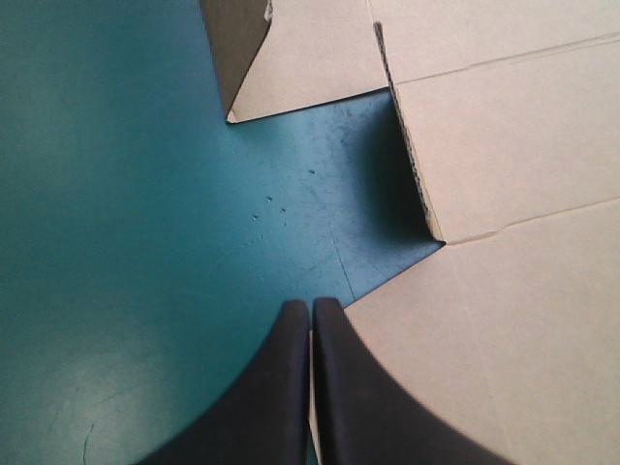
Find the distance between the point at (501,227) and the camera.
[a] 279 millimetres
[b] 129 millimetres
[a]
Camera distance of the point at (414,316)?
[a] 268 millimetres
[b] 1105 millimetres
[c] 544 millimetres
[a]
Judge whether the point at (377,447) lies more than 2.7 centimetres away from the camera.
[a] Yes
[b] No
[a]
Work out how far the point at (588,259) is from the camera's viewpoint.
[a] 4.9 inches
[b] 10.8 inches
[b]
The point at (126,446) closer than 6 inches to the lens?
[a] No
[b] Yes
[a]
